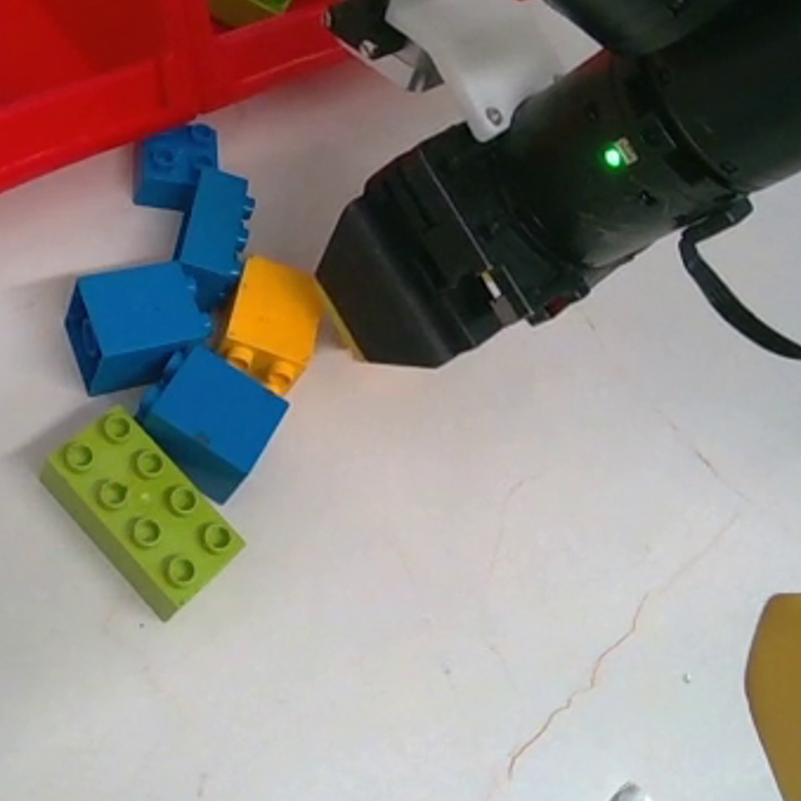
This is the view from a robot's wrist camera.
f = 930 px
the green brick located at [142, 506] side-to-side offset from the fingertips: 0.04 m to the left
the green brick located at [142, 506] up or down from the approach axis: down
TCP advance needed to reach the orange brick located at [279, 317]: 0.23 m
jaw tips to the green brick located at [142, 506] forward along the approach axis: 0.17 m
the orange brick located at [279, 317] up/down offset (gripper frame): 0.08 m down
